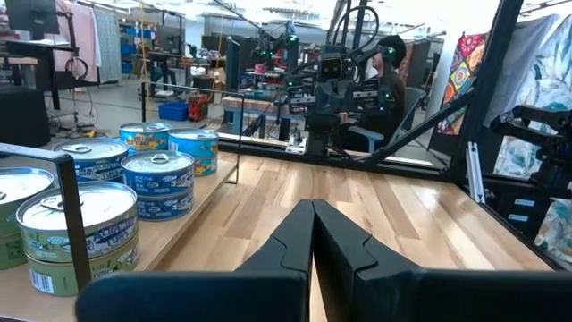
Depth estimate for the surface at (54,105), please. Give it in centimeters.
360.8 centimeters
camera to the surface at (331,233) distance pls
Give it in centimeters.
7.7 centimeters
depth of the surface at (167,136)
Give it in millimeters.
488 millimeters
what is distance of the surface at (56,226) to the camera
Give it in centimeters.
21.6 centimeters
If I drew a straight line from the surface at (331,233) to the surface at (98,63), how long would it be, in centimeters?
501.1 centimeters
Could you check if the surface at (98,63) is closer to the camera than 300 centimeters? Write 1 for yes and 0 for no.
0
